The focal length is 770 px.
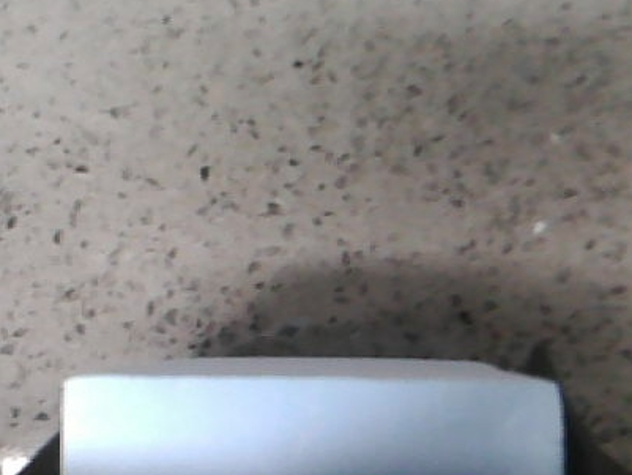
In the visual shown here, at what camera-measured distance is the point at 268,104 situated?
16.1 centimetres

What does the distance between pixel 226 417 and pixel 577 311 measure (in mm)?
88

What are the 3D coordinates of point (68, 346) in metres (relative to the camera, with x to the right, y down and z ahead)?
(-0.051, 0.022, 0.158)

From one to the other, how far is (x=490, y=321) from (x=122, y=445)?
0.283 feet

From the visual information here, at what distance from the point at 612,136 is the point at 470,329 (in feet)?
0.155

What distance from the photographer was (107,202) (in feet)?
0.527

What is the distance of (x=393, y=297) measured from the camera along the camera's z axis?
0.155 metres

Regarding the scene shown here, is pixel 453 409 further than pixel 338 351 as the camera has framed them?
No

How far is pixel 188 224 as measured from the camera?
0.159 metres

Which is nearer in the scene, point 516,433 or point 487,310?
point 516,433

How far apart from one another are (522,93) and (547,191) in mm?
20

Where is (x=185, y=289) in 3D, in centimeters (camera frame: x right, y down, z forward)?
(-2.7, 1.1, 15.8)

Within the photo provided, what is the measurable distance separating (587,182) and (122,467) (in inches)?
4.25

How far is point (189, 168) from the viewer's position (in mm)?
160

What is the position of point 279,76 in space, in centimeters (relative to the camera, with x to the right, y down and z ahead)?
(-0.8, -3.3, 16.1)

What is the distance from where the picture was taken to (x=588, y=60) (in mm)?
158

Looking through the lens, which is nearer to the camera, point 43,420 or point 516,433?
point 516,433

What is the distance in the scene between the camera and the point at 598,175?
156mm

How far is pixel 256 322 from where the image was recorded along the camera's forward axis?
0.513ft

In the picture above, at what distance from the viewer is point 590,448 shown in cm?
9.5

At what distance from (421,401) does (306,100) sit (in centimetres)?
8.5
